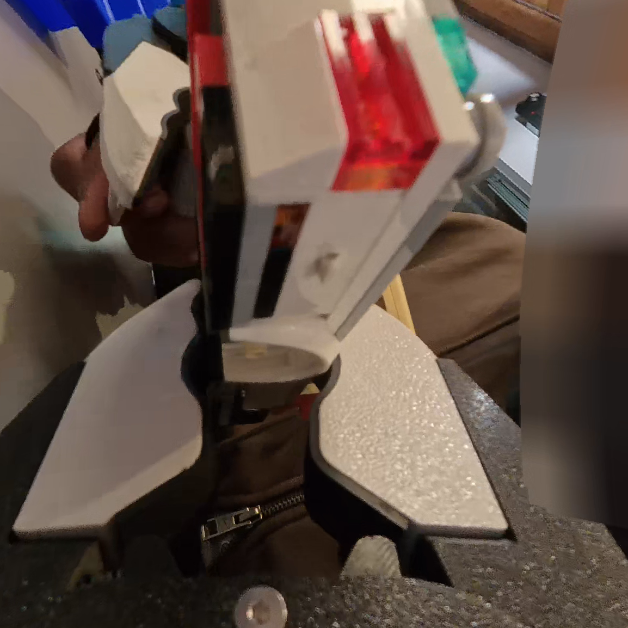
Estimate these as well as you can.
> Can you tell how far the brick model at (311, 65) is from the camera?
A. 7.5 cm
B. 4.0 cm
B
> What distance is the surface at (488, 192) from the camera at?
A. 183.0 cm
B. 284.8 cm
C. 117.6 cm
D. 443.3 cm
B
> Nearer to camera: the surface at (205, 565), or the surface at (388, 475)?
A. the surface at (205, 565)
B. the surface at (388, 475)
B
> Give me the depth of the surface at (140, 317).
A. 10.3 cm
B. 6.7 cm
A
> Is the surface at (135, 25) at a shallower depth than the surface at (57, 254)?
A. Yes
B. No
A
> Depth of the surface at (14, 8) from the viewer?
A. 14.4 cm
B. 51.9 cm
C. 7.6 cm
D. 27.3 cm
D
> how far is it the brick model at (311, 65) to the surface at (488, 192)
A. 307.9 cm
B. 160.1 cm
A
